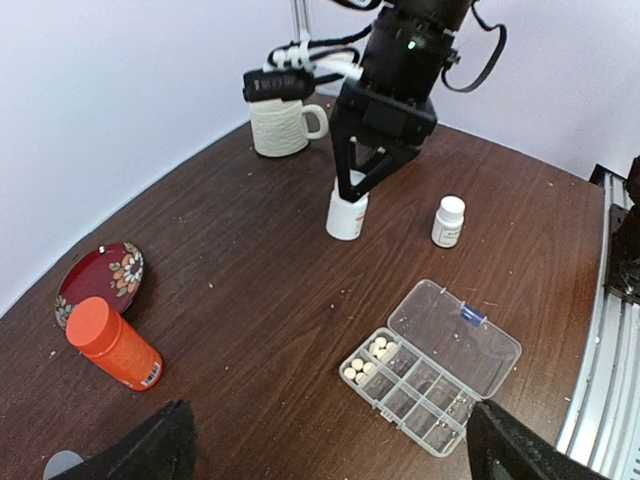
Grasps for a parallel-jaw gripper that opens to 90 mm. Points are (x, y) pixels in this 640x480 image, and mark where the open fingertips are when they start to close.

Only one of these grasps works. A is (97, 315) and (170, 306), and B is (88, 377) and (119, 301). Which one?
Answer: B

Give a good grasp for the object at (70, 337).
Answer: [[83, 367], [127, 308]]

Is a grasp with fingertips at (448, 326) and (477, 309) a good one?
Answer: Yes

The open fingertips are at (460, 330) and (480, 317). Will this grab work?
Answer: Yes

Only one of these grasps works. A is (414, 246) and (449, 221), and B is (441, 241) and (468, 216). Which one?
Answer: B

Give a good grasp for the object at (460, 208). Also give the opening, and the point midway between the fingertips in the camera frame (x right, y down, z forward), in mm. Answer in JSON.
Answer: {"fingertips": [[427, 218], [469, 229]], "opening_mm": 54, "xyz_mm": [143, -31, 386]}

